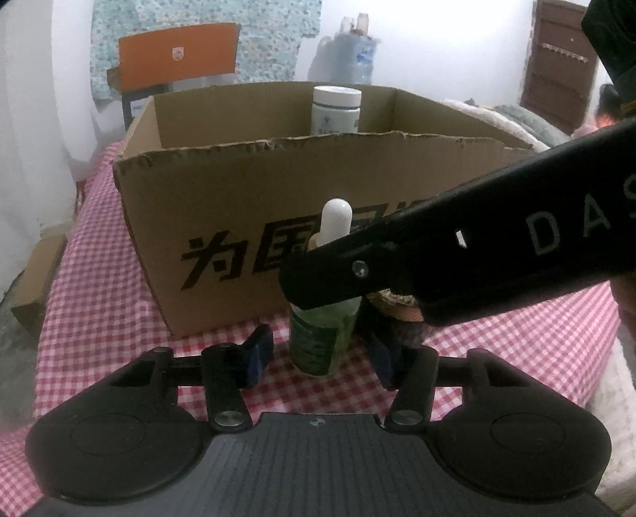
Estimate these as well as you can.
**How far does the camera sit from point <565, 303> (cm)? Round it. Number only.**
21

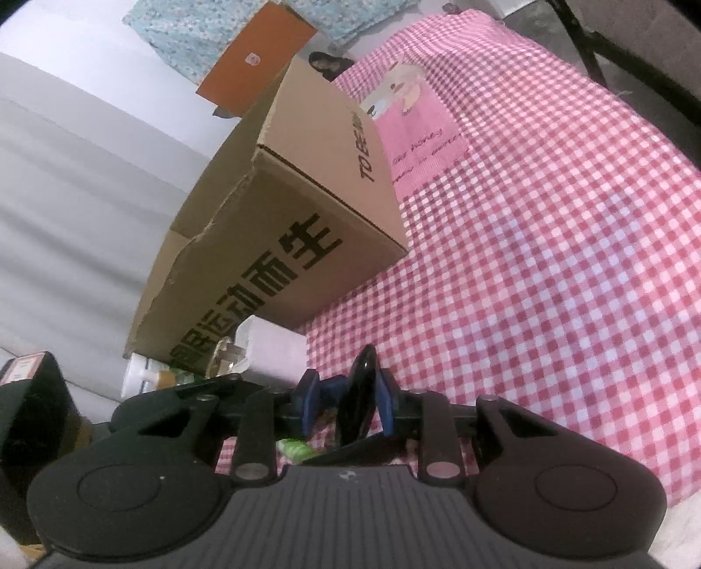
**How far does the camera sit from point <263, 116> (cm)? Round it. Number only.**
30

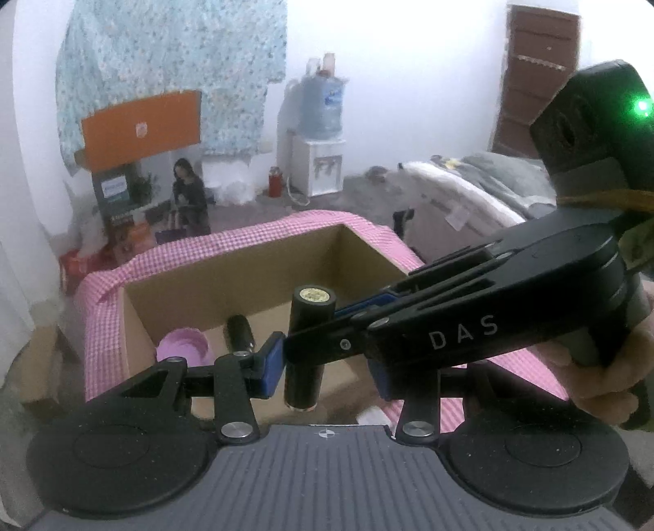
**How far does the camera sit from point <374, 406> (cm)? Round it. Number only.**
29

